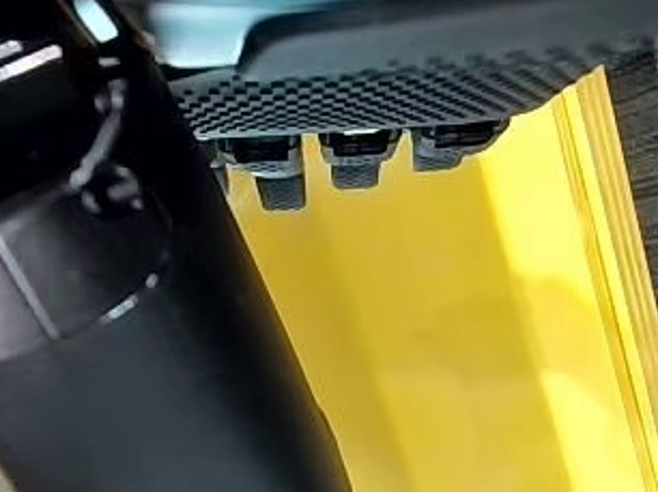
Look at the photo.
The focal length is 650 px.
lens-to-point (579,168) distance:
51 cm.
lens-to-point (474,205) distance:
58 cm.
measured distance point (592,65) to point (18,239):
6 cm.
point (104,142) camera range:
6 cm.
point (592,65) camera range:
8 cm.
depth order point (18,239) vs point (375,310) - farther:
Point (375,310).
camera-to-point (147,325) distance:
7 cm.
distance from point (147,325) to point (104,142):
2 cm.
